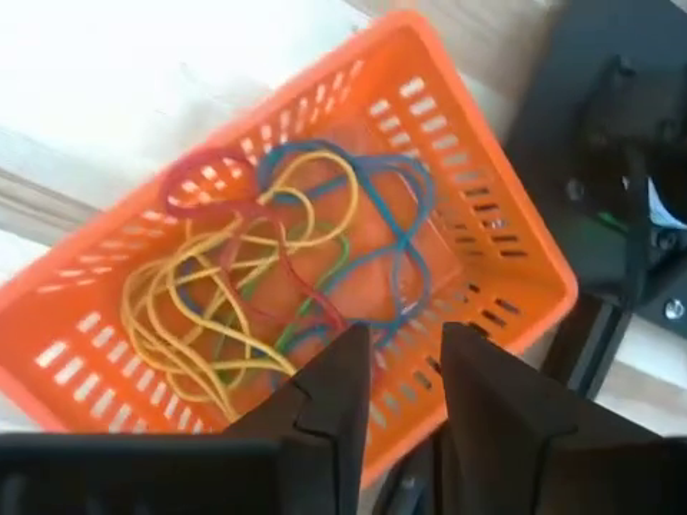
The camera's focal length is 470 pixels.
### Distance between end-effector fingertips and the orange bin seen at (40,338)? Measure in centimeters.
about 10.8 cm

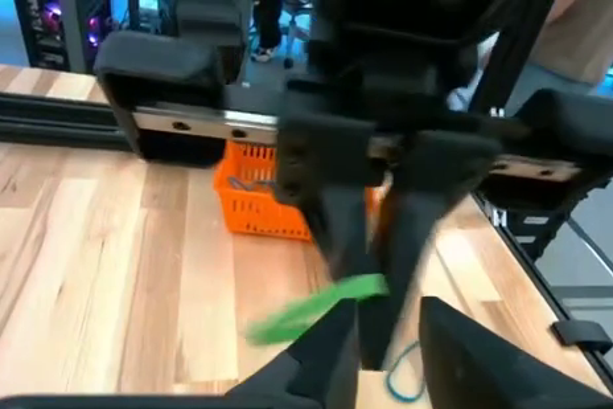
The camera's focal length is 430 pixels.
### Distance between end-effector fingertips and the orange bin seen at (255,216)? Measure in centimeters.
about 31.7 cm

